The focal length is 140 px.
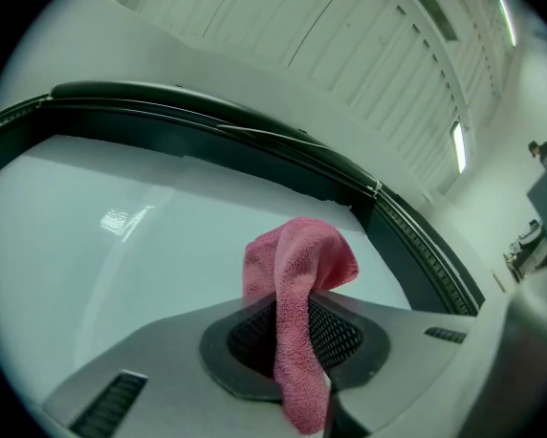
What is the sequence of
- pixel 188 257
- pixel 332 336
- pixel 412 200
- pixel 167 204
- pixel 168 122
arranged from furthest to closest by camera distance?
pixel 412 200 → pixel 168 122 → pixel 167 204 → pixel 188 257 → pixel 332 336

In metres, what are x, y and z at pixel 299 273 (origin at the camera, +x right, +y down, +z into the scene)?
(0.018, 0.039, 0.097)

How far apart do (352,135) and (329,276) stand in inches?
61.86

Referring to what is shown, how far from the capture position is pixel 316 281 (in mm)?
104

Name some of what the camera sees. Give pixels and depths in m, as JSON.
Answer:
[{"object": "pink cloth", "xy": [301, 266], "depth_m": 0.097}]

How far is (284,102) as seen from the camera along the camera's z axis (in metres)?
0.94

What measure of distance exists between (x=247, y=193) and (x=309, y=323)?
0.19 m

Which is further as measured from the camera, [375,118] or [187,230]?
[375,118]

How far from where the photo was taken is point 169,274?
0.10 m

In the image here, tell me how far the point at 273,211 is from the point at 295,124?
113.8cm

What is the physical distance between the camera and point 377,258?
247 mm

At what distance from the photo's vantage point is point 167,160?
0.21 meters

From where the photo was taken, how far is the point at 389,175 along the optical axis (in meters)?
1.54

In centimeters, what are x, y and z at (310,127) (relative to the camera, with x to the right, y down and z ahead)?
(30.1, -78.8, 109.1)

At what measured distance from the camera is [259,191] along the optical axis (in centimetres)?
24.8

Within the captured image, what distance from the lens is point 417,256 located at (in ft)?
0.62

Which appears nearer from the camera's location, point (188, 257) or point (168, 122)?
point (188, 257)

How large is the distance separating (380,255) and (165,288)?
14.04 inches
